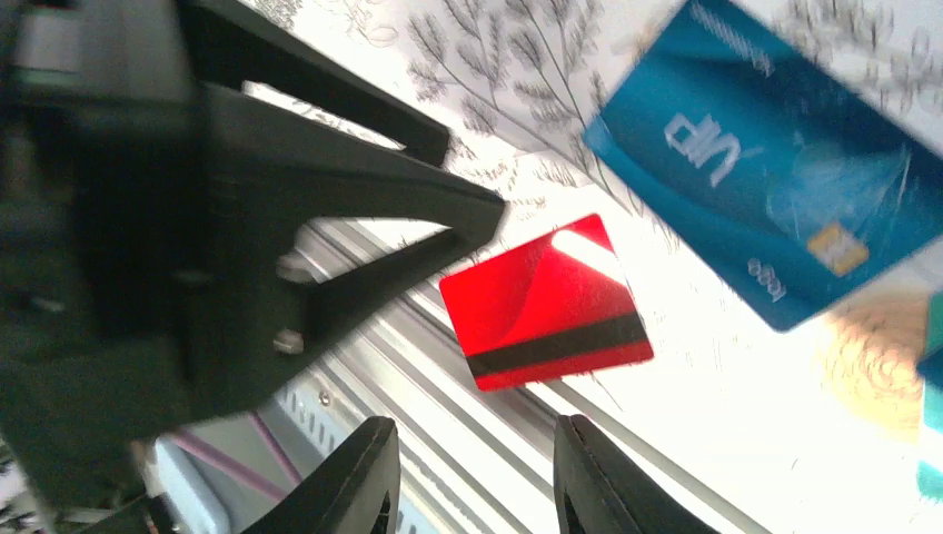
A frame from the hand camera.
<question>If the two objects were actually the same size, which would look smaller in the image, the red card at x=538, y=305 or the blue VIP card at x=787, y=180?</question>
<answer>The red card</answer>
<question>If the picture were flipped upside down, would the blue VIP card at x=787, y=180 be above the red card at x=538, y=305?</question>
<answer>No</answer>
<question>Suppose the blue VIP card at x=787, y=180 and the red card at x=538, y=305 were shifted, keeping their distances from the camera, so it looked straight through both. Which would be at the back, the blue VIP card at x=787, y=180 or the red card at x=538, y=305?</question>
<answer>The red card</answer>
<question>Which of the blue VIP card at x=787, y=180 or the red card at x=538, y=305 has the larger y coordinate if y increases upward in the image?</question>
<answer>The blue VIP card</answer>
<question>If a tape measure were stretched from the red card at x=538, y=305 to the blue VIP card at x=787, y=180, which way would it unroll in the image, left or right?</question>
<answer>Right</answer>
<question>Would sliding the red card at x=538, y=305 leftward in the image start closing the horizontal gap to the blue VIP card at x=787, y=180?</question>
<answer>No</answer>
